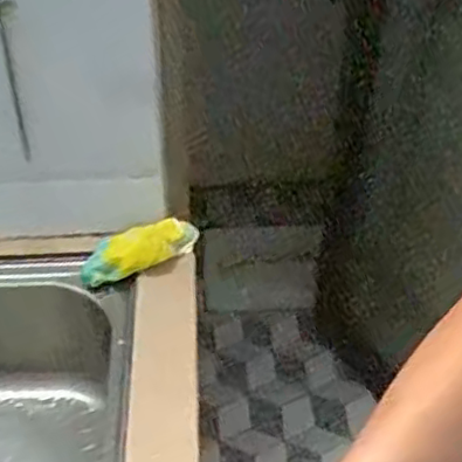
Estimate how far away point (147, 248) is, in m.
0.826
